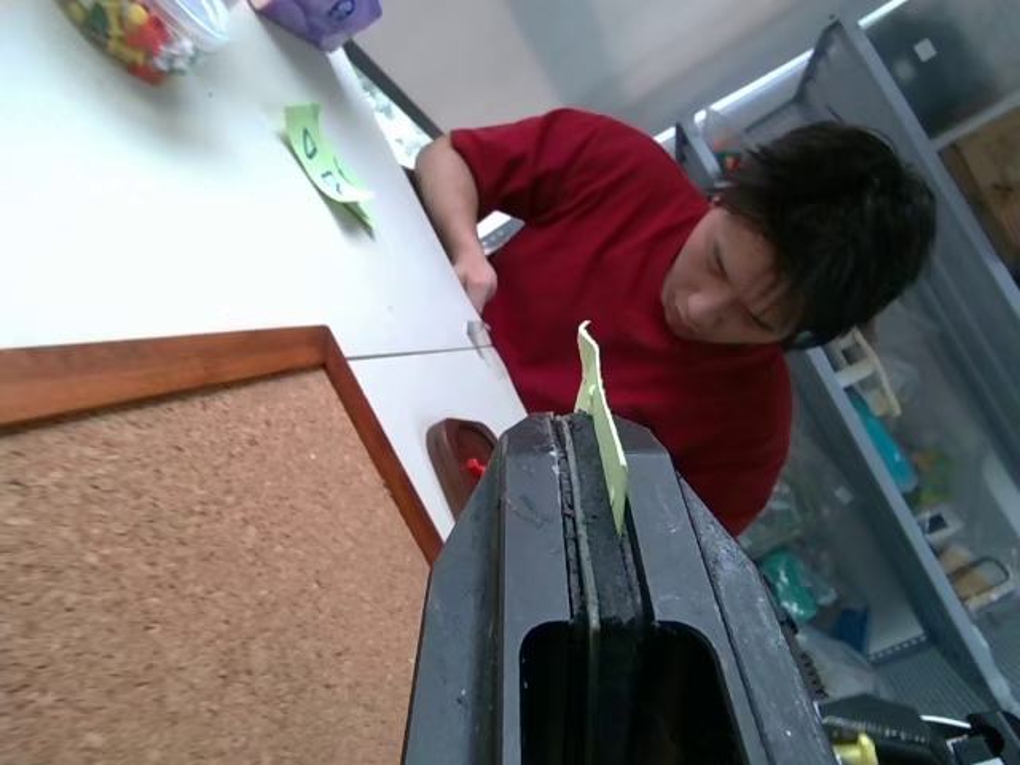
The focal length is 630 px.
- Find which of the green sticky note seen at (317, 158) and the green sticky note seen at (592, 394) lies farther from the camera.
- The green sticky note seen at (317, 158).
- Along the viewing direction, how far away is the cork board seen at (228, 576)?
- 17.7 centimetres.
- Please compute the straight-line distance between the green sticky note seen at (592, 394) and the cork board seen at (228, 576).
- 13.6 centimetres.
